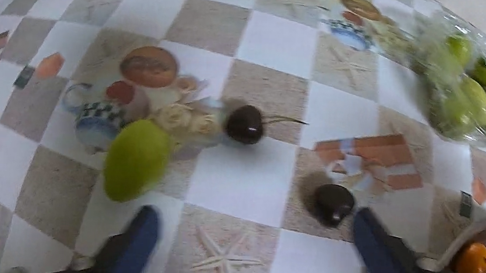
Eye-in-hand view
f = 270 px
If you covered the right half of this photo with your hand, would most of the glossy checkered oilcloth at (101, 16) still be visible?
Yes
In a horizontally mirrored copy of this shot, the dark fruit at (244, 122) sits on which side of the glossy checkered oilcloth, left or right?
Left
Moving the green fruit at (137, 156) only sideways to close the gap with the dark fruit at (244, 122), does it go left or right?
Right
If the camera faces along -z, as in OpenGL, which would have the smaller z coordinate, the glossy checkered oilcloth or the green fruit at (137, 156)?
The glossy checkered oilcloth
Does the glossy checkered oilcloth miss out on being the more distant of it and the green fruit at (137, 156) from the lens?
No
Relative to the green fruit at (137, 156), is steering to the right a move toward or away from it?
Away from
